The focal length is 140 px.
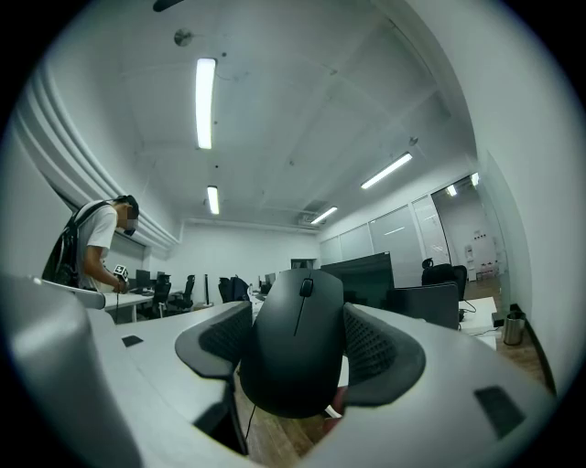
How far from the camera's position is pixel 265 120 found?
225.6 cm

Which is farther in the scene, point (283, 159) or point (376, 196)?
point (376, 196)

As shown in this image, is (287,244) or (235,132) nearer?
(235,132)

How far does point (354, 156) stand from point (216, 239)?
5507mm

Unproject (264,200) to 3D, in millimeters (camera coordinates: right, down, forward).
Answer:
(-1191, -1283, 4905)

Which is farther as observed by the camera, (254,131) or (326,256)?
(326,256)

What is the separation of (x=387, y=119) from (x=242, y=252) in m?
6.157

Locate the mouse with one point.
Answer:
(296, 340)

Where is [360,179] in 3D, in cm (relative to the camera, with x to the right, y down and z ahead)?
(219.0, -195.2, 439.6)

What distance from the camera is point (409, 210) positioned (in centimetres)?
309.2

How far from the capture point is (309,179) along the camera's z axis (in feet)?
14.104

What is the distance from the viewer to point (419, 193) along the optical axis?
111.03 inches

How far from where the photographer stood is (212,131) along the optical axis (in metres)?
2.236

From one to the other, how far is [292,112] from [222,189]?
3.172m

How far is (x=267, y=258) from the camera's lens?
5797 mm

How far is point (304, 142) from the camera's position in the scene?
2.901m

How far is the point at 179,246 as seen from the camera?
4.276 m

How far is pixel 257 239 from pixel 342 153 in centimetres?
448.1
